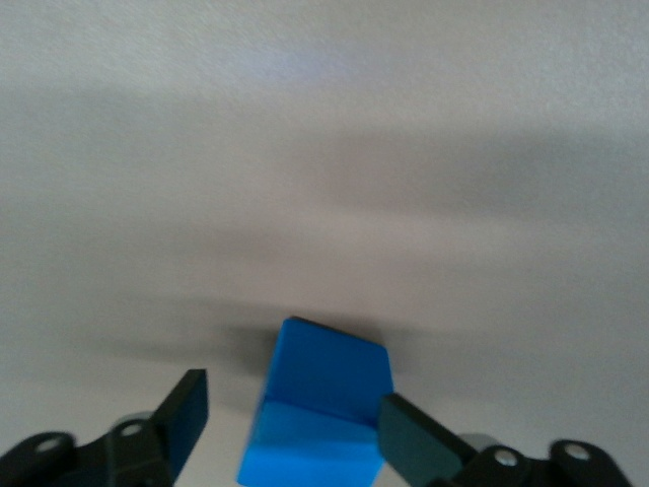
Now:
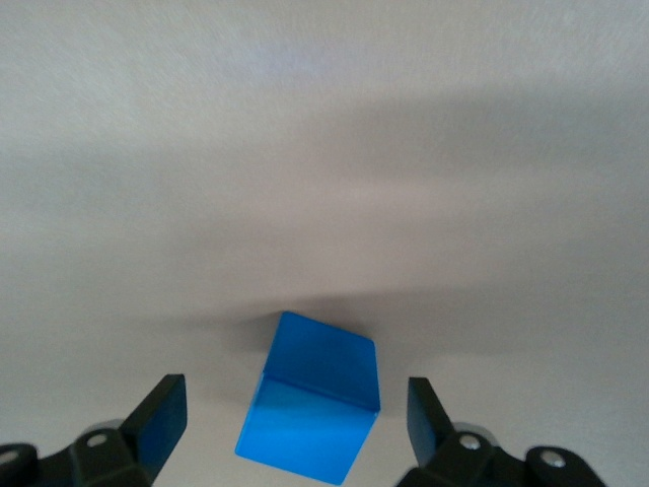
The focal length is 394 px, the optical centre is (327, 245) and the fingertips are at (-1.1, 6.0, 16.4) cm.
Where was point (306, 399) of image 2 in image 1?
[315, 420]
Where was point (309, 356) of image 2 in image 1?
[313, 371]
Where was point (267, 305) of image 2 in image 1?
[270, 312]
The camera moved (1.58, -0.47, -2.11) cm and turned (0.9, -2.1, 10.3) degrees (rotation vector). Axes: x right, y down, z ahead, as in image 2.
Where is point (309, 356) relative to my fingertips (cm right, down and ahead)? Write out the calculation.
Same point in image 1: (313, 371)
Lens distortion: small
With the camera's turn undone = (313, 371) rotated by (-0.9, 2.1, -10.3) degrees = (351, 377)
Parallax in x = 351 - 309 = 42 px
Pixels from centre = 351 - 327 = 24 px
Depth = (focal length · move right - pixels from centre · move ahead) / parallax = (394 · 1.58 - 24 · (-2.11)) / 42 = (622.52 - (-50.64)) / 42 = 673.16 / 42 = 16.0 cm
Right of the camera = (x - centre x) · depth / focal length = (309 - 327) · 16.0 / 394 = -0.7 cm
Down from the camera = (y - centre y) · depth / focal length = (356 - 245) · 16.0 / 394 = 4.5 cm
From the fingertips = (right, down, depth) - fingertips = (-0.7, 4.5, 16.0) - (-1.1, 6.0, 16.4) = (0.4, -1.5, -0.4) cm
If I closed now, would that point be between the fingertips? maybe
